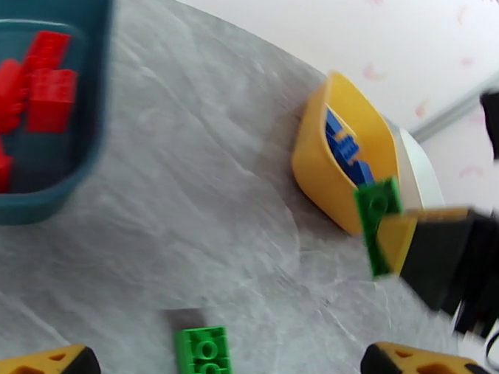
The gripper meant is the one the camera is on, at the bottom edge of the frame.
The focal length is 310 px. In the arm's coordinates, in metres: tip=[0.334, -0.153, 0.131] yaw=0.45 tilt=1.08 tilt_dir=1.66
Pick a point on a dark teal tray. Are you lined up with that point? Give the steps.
Dark teal tray: pixel (7, 16)
Where the gripper would land if lowered straight down: (130, 358)
Error right in the picture ≈ -0.206 m
Error up in the picture ≈ 0.268 m
Picture right, in the arm's axes = (cos(yaw), sin(yaw)) = (cos(0.45), sin(0.45)) = (0.900, 0.435)
Picture up, in the arm's axes = (-sin(yaw), cos(yaw)) = (-0.435, 0.900)
Move = error right · picture right + error up · picture up = -0.206 · (0.900, 0.435) + 0.268 · (-0.435, 0.900) = (-0.302, 0.152) m
New position = tip + move = (0.334, -0.153) + (-0.302, 0.152) = (0.032, -0.001) m
Length of the move = √((-0.302)² + 0.152²) = 0.338 m
Lined up (within 0.02 m)? 0.338 ≥ 0.02, so no
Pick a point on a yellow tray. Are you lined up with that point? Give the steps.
Yellow tray: pixel (319, 175)
Where the gripper would land if lowered straight down: (130, 358)
Error right in the picture ≈ 0.162 m
Error up in the picture ≈ 0.183 m
Picture right, in the arm's axes = (cos(yaw), sin(yaw)) = (cos(0.45), sin(0.45)) = (0.900, 0.435)
Picture up, in the arm's axes = (-sin(yaw), cos(yaw)) = (-0.435, 0.900)
Move = error right · picture right + error up · picture up = 0.162 · (0.900, 0.435) + 0.183 · (-0.435, 0.900) = (0.066, 0.235) m
New position = tip + move = (0.334, -0.153) + (0.066, 0.235) = (0.400, 0.082) m
Length of the move = √(0.066² + 0.235²) = 0.244 m
Lined up (within 0.02 m)? 0.244 ≥ 0.02, so no
